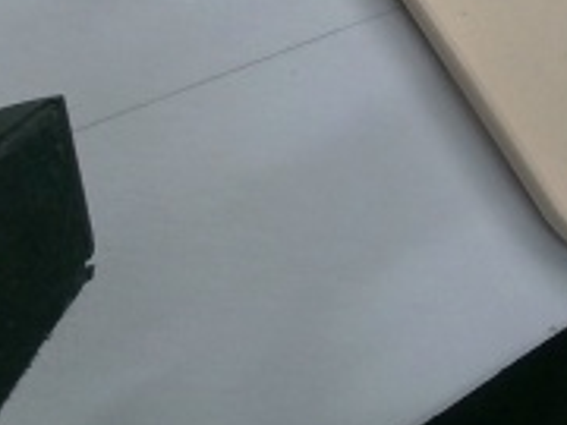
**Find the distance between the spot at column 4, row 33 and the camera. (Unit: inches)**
7.4 inches

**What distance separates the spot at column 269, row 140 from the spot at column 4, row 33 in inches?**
2.9 inches

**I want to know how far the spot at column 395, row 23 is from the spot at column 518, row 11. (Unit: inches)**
1.7 inches

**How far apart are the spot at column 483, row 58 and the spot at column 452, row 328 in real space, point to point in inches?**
3.3 inches

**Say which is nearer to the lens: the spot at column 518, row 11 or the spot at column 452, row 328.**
the spot at column 452, row 328

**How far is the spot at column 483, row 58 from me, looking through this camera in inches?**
8.0 inches

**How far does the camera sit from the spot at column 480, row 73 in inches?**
7.9 inches

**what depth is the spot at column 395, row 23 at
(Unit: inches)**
8.2 inches

